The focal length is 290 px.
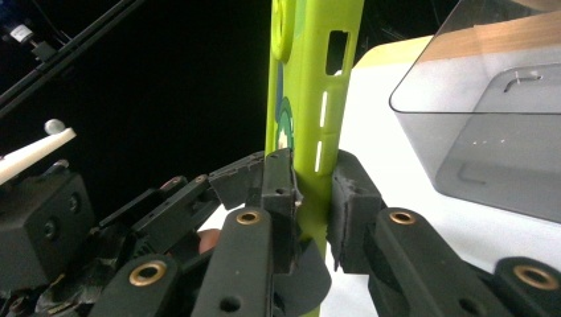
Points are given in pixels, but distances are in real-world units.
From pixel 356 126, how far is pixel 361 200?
32.2 cm

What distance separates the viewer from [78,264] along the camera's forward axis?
131mm

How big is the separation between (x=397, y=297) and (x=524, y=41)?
33.1cm

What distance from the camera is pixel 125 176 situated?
0.849 m

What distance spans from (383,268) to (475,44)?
287 millimetres

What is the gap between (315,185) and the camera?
0.088 meters

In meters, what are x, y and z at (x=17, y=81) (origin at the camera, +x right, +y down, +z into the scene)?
(-0.611, -0.179, 0.666)

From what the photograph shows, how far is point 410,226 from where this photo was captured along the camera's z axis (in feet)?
0.220

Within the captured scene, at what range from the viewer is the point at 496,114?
0.148 meters

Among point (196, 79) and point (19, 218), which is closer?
point (19, 218)

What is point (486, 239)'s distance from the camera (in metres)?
0.201

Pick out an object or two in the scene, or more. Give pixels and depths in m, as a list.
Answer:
- thin green wall [311,85]: 0.077 m

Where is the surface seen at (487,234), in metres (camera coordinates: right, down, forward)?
(0.148, 0.055, 0.204)

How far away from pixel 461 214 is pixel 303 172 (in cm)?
19.6

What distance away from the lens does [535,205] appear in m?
0.184

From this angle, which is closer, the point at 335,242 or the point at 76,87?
the point at 335,242

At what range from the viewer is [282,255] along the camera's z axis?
2.93 inches

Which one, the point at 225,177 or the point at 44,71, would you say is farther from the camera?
the point at 44,71
